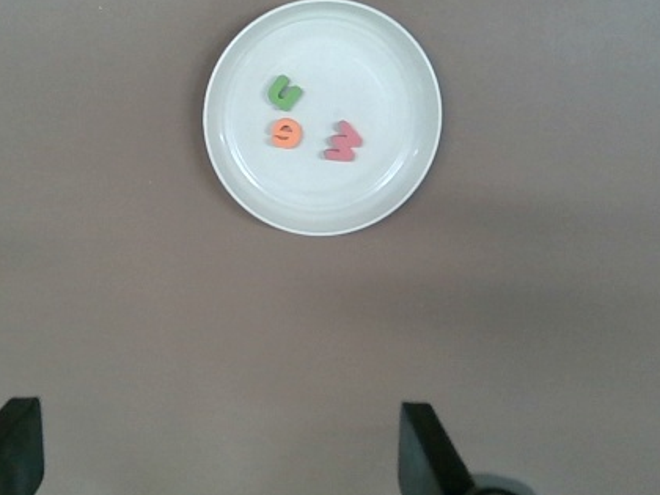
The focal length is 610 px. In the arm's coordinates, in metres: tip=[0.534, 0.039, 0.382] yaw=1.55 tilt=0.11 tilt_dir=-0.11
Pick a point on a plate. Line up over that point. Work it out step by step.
Plate: pixel (316, 175)
Where the gripper would land: (253, 166)
Gap right in the image ≈ 0.055 m
Gap up in the image ≈ -0.008 m
Image right, in the arm's axes = (cos(yaw), sin(yaw)) = (cos(1.55), sin(1.55)) = (0.021, 1.000)
Image up, in the arm's axes = (-sin(yaw), cos(yaw)) = (-1.000, 0.021)
Move = gap right × image right + gap up × image up = 0.055 × (0.021, 1.000) + (-0.008) × (-1.000, 0.021) = (0.009, 0.055) m
Goal = tip + move = (0.534, 0.039) + (0.009, 0.055) = (0.543, 0.094) m
Length of the move = √(0.009² + 0.055²) = 0.056 m
Lined up to begin with (within 0.02 m)? 0.056 ≥ 0.02, so no
